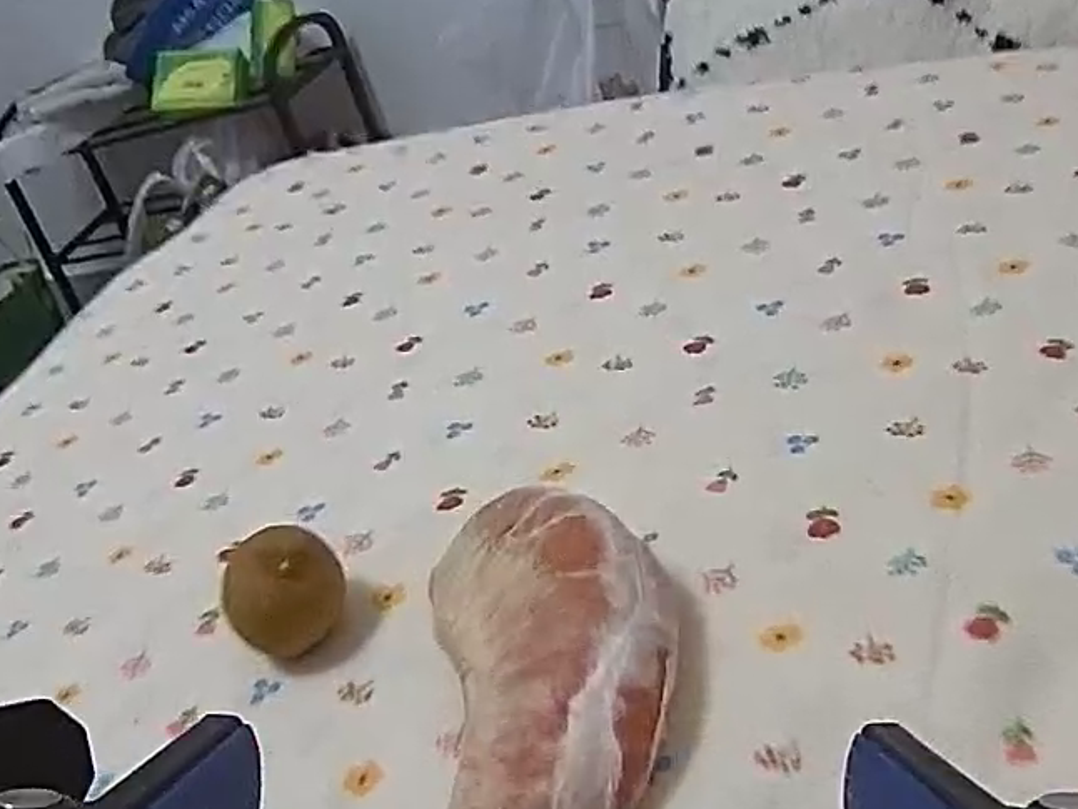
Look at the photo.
**Is the width of the brown fruit at column 284, row 586 smaller than 1 cm?**
No.

**Horizontal centring check: should the brown fruit at column 284, row 586 move left or right, with the camera held still?**
right

